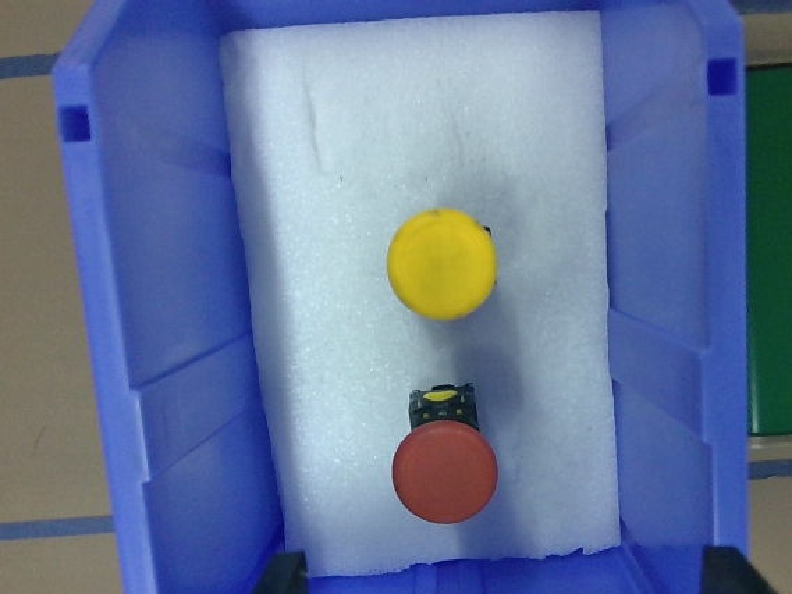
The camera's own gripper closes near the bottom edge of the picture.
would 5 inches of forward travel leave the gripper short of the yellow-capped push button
No
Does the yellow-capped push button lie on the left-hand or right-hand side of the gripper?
Left
